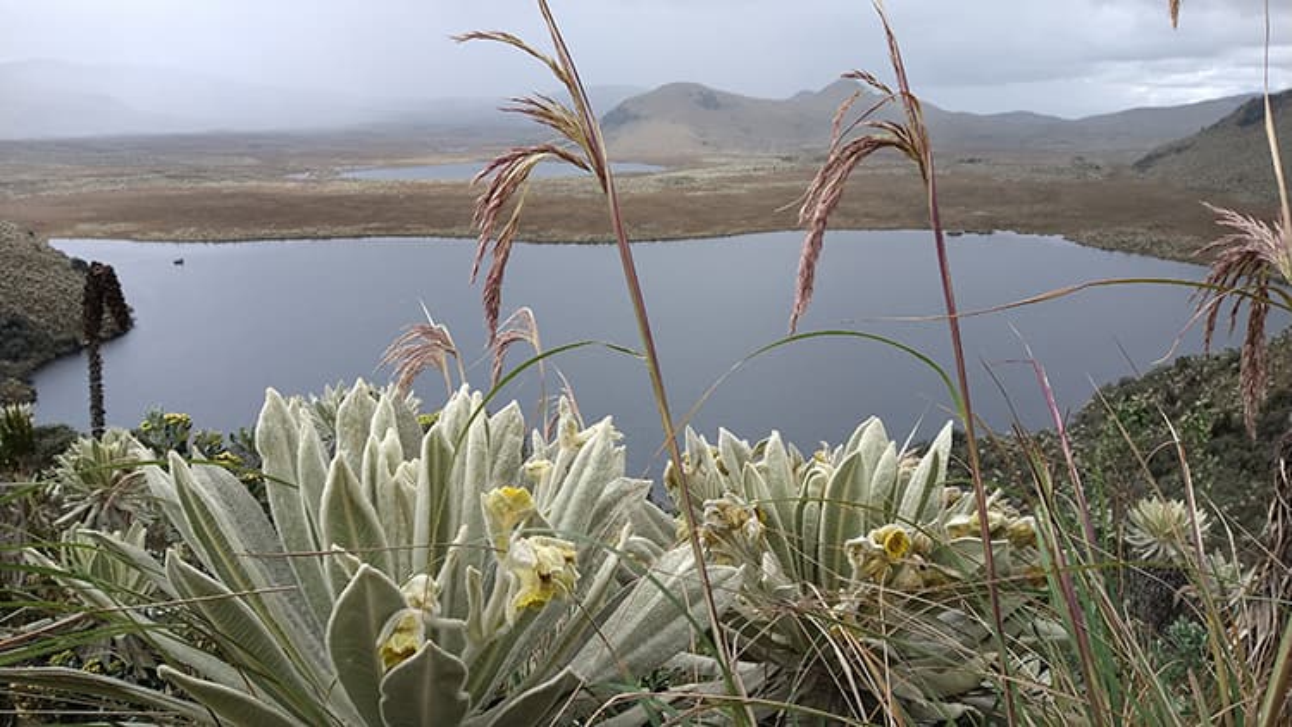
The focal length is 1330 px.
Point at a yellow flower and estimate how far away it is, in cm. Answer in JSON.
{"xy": [540, 572], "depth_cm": 148.6}
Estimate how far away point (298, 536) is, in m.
1.777
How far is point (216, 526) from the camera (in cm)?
171.2
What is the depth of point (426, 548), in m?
1.717
